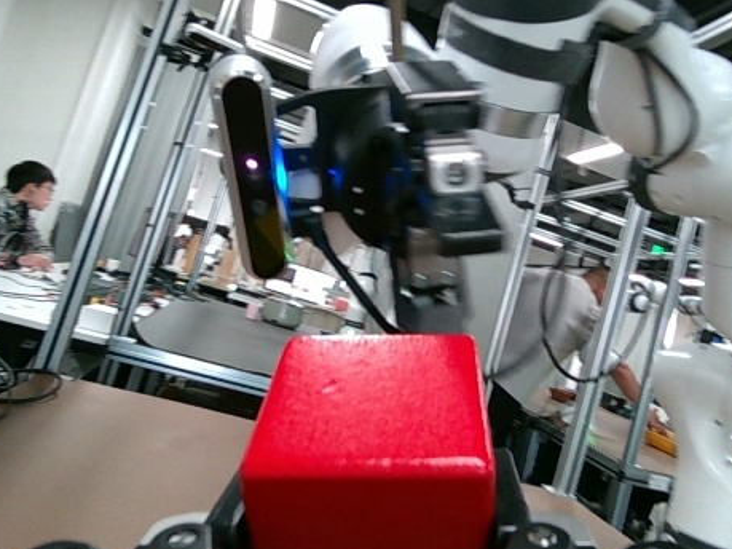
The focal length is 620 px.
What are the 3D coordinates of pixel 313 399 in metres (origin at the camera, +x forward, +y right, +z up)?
(0.139, -0.011, -0.027)

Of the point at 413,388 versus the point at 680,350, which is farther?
the point at 680,350

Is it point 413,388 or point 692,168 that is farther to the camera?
point 692,168

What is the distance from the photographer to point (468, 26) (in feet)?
1.508

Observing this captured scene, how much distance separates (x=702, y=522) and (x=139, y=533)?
68.6 centimetres

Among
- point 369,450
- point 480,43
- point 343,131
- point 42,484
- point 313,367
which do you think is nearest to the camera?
point 369,450

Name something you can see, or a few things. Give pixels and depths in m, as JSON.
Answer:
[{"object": "red block", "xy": [369, 474], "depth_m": 0.122}]

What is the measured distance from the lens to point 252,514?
0.128 meters

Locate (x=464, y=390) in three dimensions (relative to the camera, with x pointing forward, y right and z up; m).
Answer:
(0.141, 0.023, -0.026)

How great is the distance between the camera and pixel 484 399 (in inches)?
5.52

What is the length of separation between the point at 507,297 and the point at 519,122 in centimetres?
165.1

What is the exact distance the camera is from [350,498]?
0.124 meters

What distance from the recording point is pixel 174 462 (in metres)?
1.002

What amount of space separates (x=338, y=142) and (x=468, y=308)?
113mm

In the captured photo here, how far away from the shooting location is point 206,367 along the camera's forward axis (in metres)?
1.947

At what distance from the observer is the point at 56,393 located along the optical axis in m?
1.184

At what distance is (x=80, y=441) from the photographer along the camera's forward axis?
3.219 ft

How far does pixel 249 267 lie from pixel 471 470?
190 mm
